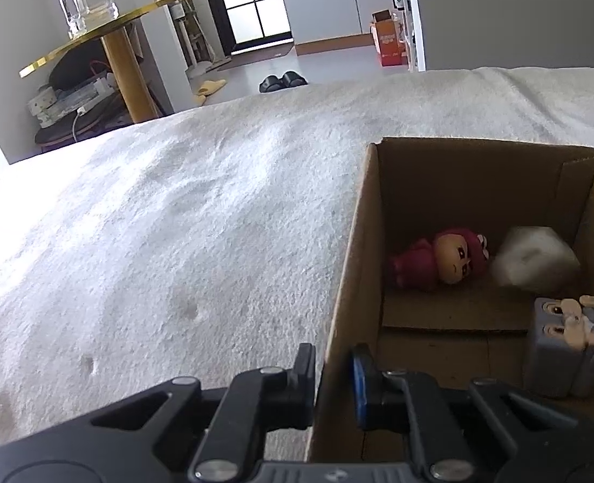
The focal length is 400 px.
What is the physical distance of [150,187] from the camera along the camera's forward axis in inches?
19.51

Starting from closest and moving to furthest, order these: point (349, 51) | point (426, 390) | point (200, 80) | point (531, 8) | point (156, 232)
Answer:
point (426, 390) → point (156, 232) → point (531, 8) → point (349, 51) → point (200, 80)

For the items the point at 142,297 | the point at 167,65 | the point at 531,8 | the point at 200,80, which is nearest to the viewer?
the point at 142,297

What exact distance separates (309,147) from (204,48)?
2805 mm

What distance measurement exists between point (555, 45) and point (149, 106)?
140.7 cm

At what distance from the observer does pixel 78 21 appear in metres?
0.640

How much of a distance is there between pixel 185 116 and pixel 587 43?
57.14 inches

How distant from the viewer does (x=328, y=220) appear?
13.28 inches

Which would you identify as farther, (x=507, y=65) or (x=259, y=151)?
(x=507, y=65)

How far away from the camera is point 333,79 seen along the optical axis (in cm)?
192.8

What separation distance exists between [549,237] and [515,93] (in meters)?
0.368

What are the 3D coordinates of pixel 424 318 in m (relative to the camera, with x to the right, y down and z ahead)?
(0.074, 0.045, 0.222)

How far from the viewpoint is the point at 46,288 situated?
380mm

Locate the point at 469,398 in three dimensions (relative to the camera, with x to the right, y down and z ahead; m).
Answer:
(0.041, 0.038, 0.086)

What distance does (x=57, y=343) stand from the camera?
30.6 centimetres

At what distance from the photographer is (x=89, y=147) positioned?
736 mm

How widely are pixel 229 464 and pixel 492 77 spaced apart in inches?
24.23

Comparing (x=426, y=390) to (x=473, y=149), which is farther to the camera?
(x=473, y=149)

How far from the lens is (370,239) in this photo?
0.191 metres

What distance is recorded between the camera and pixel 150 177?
0.519 m

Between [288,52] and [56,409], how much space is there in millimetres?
2726

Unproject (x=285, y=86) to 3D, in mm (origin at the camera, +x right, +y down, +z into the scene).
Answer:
(-69, -769, 1884)
